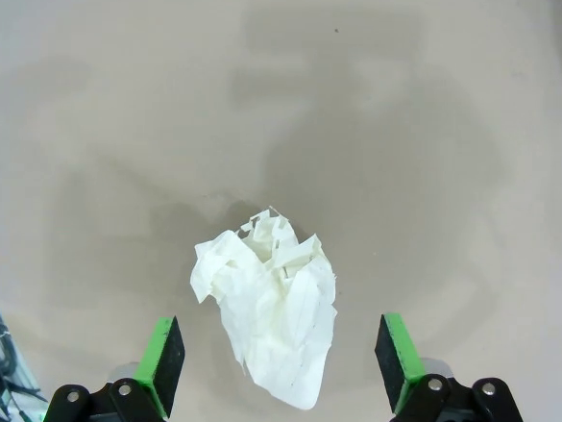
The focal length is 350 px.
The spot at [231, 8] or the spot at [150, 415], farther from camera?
the spot at [231, 8]
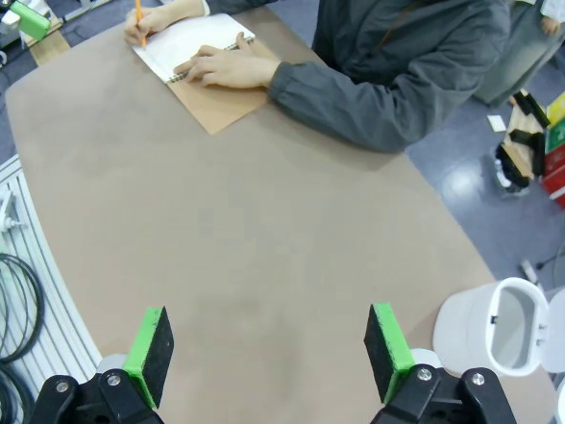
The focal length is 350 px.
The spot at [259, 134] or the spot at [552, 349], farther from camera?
the spot at [259, 134]
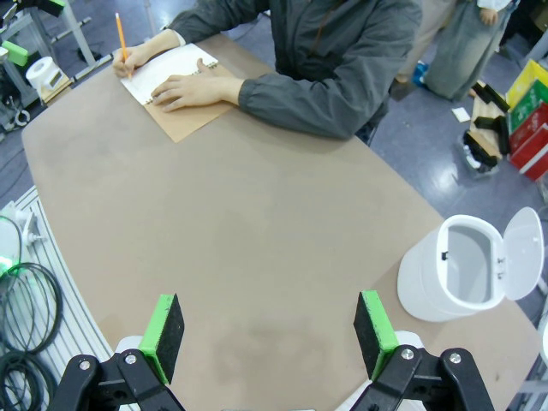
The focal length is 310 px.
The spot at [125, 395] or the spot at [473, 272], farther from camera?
the spot at [473, 272]
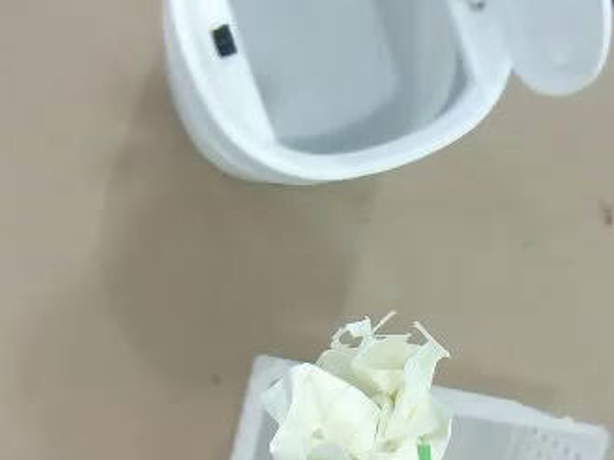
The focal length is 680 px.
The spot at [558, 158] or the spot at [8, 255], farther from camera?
the spot at [558, 158]
